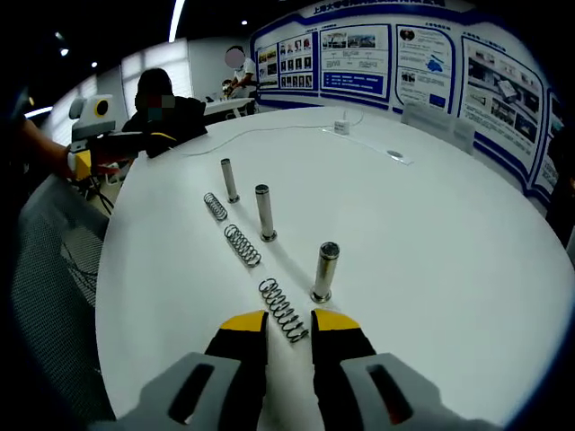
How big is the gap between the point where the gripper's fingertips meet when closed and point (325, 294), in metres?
0.024

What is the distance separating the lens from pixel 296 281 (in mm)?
152

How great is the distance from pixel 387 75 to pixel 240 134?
6.811ft

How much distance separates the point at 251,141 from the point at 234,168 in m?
0.161

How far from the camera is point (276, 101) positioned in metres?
3.443

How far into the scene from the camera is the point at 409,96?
1385mm

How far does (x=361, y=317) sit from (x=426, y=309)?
0.062m

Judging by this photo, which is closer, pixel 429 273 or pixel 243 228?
pixel 429 273

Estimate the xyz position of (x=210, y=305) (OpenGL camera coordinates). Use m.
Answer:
(-0.065, -0.068, -0.133)

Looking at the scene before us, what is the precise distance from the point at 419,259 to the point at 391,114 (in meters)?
2.260

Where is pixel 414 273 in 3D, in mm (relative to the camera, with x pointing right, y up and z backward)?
(118, -48, -148)

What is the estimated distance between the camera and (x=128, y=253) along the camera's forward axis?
6.72 inches

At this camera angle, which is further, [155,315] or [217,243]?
[217,243]

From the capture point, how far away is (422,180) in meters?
0.284

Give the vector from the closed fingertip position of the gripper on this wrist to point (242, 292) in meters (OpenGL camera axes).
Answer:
(-0.044, 0.005, -0.018)

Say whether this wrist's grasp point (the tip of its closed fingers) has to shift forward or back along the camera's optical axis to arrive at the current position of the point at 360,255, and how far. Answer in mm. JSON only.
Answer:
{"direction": "forward", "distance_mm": 44}

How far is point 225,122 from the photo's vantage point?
2.280ft

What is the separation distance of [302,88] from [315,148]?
3.109 m

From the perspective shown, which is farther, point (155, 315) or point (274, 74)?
point (274, 74)

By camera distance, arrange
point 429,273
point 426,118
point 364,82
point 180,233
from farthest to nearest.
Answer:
point 364,82
point 426,118
point 180,233
point 429,273

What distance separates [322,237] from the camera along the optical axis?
0.189 meters

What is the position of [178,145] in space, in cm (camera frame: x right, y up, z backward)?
(-36.4, 24.8, -49.9)

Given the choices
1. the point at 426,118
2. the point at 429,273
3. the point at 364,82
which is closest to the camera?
the point at 429,273

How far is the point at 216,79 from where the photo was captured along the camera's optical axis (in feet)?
10.577

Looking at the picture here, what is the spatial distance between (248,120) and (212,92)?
412.8 cm

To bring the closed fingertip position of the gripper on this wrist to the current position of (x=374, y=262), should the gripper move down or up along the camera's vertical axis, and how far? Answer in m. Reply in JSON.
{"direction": "up", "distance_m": 0.024}

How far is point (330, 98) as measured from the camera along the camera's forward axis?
2.324 meters
